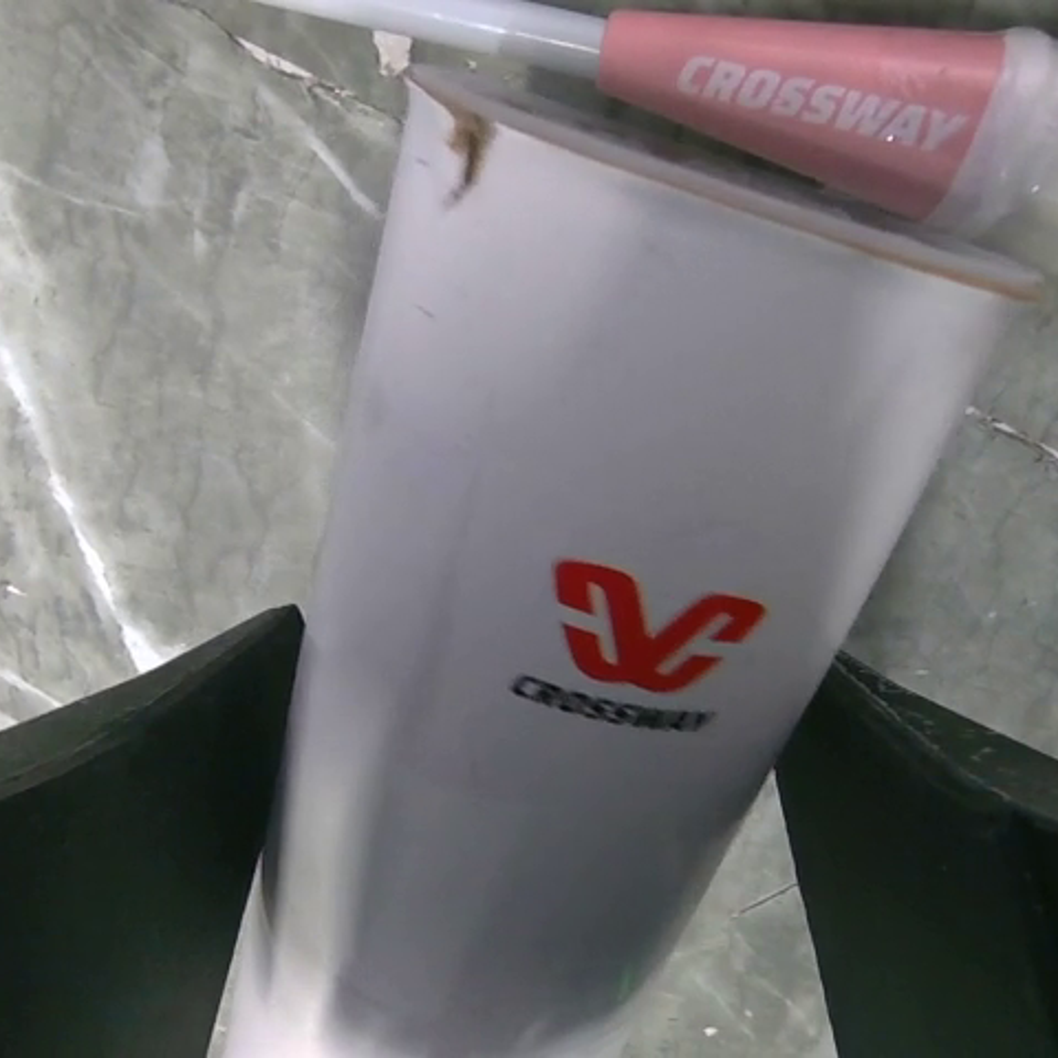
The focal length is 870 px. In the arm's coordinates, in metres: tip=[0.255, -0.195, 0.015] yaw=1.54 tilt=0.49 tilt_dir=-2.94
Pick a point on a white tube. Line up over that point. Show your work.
White tube: at (552, 38)
Spot straight below the gripper: (531, 636)
Offset right in the image ≈ 0.005 m
Offset up in the image ≈ 0.089 m
Image right, in the arm's axes = (cos(yaw), sin(yaw)) = (cos(1.54), sin(1.54)) = (0.031, 1.000)
Image up, in the arm's axes = (-sin(yaw), cos(yaw)) = (-1.000, 0.031)
Move = offset right × image right + offset up × image up = 0.005 × (0.031, 1.000) + 0.089 × (-1.000, 0.031) = (-0.089, 0.008) m
Target = tip + move = (0.255, -0.195) + (-0.089, 0.008) = (0.166, -0.187) m
Distance to move = √((-0.089)² + 0.008²) = 0.089 m
Lined up before the move (within 0.02 m)? 0.089 ≥ 0.02, so no
